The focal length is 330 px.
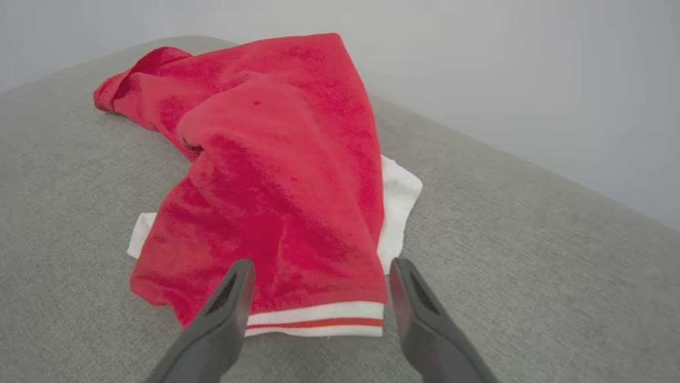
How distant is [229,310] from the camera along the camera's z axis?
0.274 ft

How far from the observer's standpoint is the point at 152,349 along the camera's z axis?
0.555 feet

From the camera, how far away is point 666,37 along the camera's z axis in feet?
1.110

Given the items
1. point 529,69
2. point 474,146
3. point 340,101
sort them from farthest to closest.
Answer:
point 529,69
point 474,146
point 340,101

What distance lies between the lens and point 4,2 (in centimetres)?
62.7

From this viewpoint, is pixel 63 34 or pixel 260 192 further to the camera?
pixel 63 34

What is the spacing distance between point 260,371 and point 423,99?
1.490 feet

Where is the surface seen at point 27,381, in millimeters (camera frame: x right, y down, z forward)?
(-172, 105, 158)

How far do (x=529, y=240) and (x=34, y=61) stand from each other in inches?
40.43

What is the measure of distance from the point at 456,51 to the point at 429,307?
1.466 ft

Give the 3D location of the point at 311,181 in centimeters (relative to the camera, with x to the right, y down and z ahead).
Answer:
(-1.5, -0.5, 17.4)

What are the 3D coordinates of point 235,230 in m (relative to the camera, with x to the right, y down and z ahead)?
(-0.055, 0.021, 0.170)

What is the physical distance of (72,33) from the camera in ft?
2.461

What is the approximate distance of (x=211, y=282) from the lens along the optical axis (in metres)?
0.164

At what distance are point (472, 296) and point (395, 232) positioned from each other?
0.060 meters

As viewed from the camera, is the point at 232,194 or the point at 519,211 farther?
the point at 519,211

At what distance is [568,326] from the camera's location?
0.650ft

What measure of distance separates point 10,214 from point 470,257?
348 mm

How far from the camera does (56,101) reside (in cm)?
35.5

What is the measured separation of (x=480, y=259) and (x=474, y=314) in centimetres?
4.4

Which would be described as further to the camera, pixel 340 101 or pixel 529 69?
pixel 529 69

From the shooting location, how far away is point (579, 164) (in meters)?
0.439

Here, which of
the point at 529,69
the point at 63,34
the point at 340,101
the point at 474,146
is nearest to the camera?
the point at 340,101
